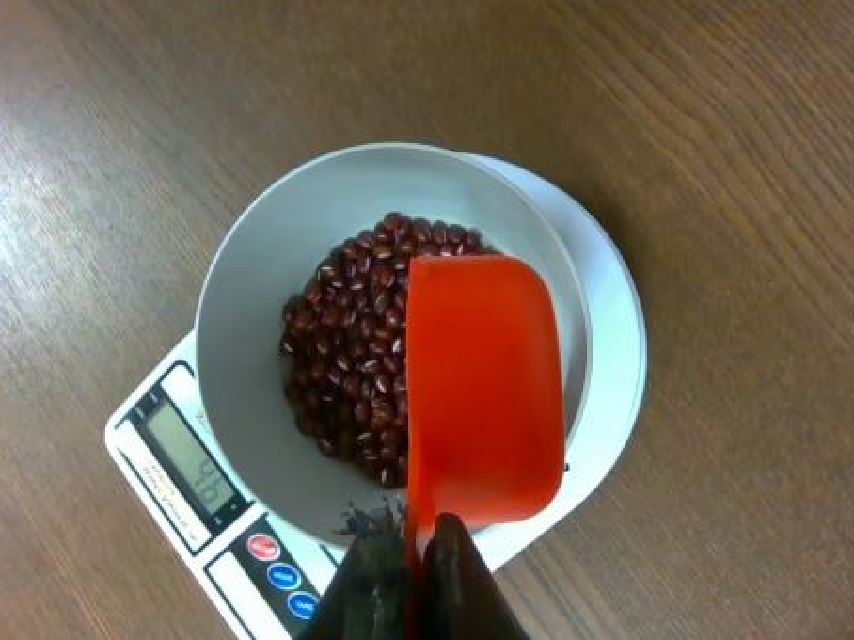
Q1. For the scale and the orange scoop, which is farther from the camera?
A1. scale

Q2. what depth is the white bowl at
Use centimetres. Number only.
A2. 19.8

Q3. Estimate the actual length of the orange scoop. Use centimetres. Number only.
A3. 5.0

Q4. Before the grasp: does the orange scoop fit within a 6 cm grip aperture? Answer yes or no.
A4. yes

